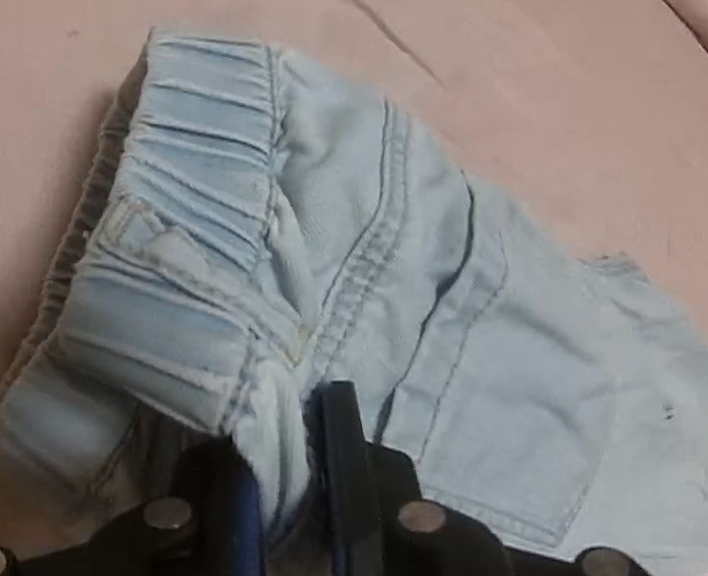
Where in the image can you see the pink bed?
(4, 94)

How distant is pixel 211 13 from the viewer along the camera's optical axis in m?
0.202

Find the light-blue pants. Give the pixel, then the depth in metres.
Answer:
(426, 312), 0.167 metres

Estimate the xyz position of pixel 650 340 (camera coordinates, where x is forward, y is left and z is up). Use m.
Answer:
(0.297, -0.160, -0.030)

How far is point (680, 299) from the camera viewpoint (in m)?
0.351

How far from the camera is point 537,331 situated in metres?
0.197

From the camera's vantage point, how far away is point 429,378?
0.538ft

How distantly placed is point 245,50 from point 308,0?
0.099m

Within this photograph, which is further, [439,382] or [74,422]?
[439,382]

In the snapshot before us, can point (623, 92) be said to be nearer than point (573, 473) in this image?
No

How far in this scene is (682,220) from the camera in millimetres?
391

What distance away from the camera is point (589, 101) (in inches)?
13.99

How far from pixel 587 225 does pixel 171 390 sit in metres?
0.261

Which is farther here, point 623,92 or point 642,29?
point 642,29

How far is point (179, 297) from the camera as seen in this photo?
0.351 ft

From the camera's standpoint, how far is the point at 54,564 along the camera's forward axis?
0.225 feet

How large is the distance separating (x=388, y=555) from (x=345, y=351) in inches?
2.86

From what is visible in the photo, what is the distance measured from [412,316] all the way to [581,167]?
20.7 cm

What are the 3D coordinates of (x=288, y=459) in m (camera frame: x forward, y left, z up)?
(0.107, 0.011, -0.031)
